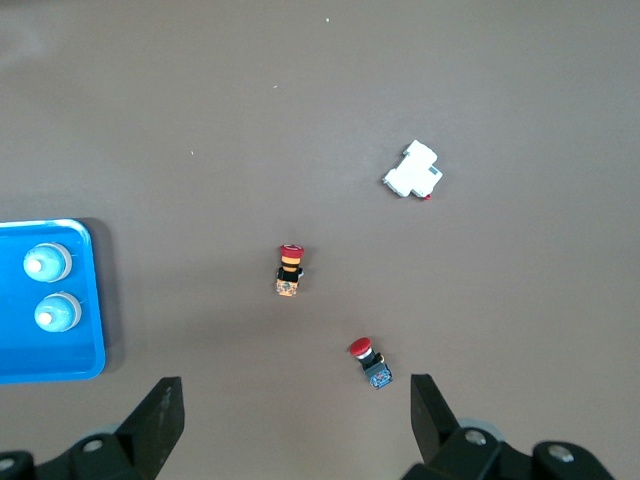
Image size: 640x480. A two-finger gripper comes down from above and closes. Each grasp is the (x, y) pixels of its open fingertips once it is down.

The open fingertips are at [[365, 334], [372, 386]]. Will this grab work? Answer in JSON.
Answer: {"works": true}

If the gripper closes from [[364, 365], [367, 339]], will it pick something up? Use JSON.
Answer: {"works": false, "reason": "too_narrow"}

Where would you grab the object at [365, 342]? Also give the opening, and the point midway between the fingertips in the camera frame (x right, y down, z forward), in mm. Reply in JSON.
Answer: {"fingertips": [[357, 369], [386, 350]], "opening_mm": 58, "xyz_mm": [82, 196, 638]}

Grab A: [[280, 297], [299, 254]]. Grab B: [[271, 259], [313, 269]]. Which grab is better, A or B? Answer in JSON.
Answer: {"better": "B", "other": "finger_hits_object"}

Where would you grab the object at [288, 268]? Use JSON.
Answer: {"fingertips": [[274, 266], [307, 272]]}

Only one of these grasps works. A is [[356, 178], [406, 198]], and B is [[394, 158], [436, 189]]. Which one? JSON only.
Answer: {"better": "B", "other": "slips"}

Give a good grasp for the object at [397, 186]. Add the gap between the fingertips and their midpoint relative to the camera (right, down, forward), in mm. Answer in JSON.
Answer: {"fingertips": [[394, 158], [434, 192]], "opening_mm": 83, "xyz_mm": [144, -103, 604]}

